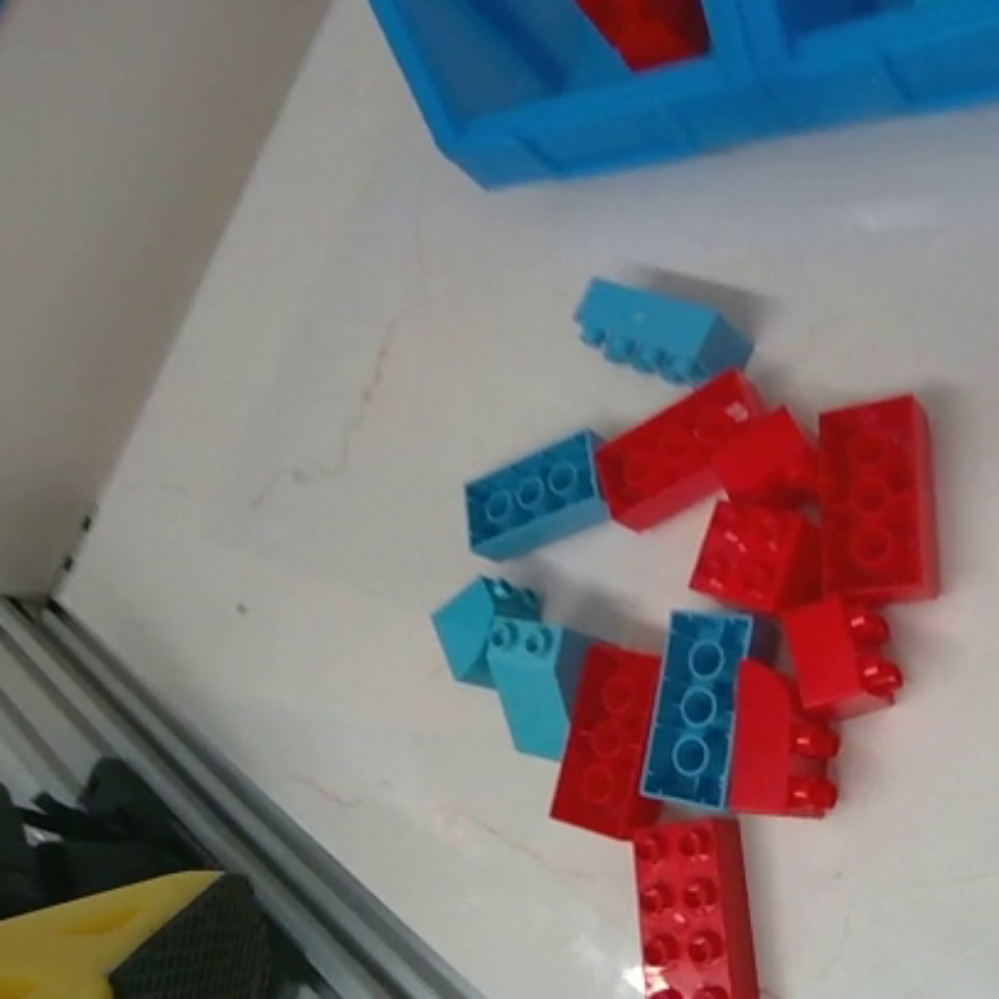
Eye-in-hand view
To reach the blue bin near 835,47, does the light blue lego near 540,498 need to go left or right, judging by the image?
right
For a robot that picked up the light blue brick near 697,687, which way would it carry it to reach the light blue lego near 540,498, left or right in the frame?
left
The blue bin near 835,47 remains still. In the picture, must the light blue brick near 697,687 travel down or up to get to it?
up
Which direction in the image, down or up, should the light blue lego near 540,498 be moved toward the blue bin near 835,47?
up
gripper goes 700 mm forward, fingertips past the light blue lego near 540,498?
Yep.
